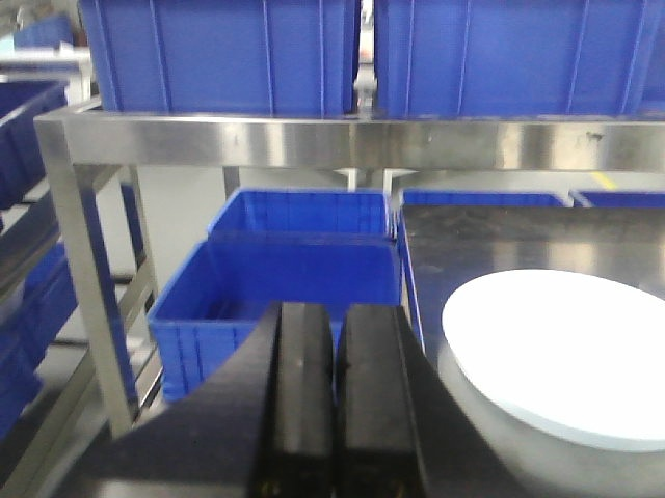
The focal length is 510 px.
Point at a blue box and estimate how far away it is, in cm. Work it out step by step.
Location: (275, 57)
Edges: (94, 58), (354, 58)
Apparent size = 354 - 94 = 260 px
True size ~ 32.7 cm
Distance = focal length * true size / apparent size = 510 * 32.7 / 260 = 64.1 cm
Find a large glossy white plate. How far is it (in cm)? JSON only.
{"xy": [562, 348], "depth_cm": 36.7}
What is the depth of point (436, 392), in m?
0.085
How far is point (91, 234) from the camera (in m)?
0.696
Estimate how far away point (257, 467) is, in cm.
6.2
